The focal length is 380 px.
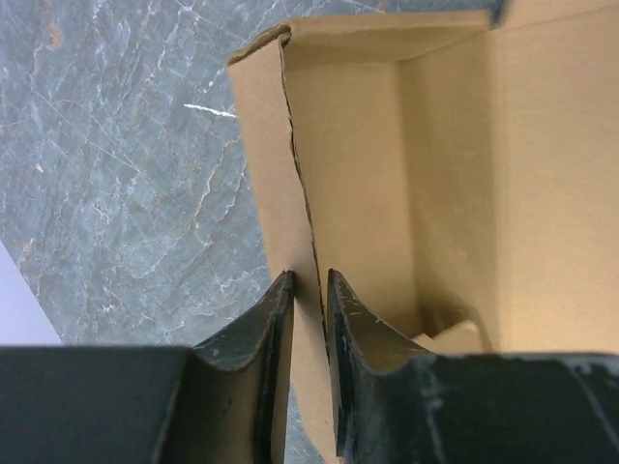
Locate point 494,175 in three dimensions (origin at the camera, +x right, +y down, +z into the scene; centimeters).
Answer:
(8.6, -2.7, 18.0)

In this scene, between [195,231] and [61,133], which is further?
[61,133]

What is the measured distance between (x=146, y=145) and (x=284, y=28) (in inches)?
7.83

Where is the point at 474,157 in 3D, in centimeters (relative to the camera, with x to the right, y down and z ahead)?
(7.6, -3.6, 18.0)

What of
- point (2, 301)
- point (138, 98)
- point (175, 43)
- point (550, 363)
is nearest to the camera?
point (550, 363)

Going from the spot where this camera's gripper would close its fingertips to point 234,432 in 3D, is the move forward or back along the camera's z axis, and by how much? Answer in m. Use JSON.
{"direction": "back", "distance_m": 0.097}

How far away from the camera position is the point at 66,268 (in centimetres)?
39.3

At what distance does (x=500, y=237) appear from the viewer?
0.19m

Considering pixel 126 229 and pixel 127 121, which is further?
pixel 126 229

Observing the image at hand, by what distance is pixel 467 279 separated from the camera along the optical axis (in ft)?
0.65

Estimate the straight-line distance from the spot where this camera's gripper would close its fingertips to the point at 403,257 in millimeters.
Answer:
79

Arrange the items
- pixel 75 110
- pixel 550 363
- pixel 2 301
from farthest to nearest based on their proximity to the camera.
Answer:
1. pixel 2 301
2. pixel 75 110
3. pixel 550 363

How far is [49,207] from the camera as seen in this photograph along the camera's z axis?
1.211 ft

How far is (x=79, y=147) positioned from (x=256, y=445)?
33.6 centimetres

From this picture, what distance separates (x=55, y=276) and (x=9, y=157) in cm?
13.0

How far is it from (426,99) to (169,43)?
171 millimetres

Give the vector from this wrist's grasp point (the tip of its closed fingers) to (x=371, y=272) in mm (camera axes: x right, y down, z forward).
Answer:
(32, 1, 52)

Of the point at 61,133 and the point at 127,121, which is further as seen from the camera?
the point at 61,133

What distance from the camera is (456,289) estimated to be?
0.663 ft

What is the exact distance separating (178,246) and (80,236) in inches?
5.12

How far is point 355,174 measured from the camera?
19.0 centimetres

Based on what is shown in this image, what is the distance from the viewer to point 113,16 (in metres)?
0.26

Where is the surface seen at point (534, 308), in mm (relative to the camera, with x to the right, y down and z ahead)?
(114, 39, 195)

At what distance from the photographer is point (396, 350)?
2.97 inches

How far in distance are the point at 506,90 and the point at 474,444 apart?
0.18 meters

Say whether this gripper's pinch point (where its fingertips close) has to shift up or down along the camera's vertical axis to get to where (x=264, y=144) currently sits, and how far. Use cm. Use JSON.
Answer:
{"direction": "up", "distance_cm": 5.2}

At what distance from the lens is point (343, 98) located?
181mm
